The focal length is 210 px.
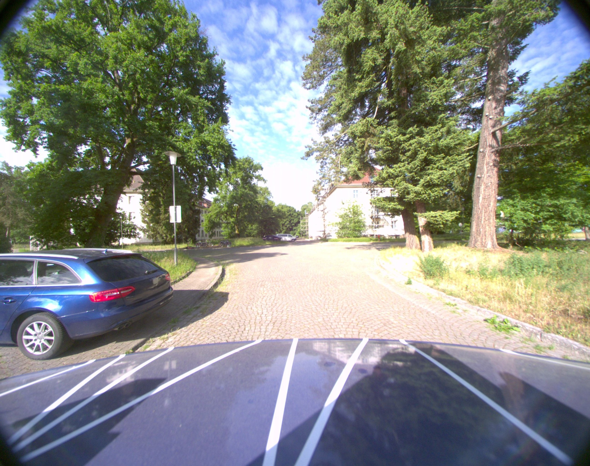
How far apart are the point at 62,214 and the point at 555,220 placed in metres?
29.5

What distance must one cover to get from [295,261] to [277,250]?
9.61m

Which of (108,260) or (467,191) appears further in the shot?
(467,191)

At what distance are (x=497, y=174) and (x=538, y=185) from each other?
2.35m

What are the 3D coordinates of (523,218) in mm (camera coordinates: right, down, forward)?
(10197, -761, 9300)

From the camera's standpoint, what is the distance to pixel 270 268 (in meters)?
10.5

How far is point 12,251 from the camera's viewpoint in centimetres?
1755

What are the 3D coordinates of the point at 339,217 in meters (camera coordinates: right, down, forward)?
(8.67, -3.47, 41.39)

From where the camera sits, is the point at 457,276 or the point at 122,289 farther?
the point at 457,276

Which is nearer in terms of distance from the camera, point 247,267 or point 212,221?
point 247,267

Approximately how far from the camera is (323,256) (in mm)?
15477

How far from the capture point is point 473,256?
9.26 metres

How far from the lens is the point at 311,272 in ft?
29.7

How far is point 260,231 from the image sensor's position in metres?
65.6

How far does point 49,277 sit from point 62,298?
0.42 metres

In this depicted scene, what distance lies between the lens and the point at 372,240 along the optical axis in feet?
112

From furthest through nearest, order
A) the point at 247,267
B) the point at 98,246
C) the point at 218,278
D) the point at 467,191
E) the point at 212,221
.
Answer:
the point at 212,221 → the point at 98,246 → the point at 467,191 → the point at 247,267 → the point at 218,278

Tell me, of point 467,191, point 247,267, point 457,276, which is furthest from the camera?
point 467,191

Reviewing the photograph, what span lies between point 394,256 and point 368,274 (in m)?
3.92

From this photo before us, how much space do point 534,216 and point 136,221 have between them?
56.8 metres

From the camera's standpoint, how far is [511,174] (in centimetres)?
1254

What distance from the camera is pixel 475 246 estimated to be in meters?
10.5

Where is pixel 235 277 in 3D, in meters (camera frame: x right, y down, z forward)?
(-2.59, 1.80, 8.86)
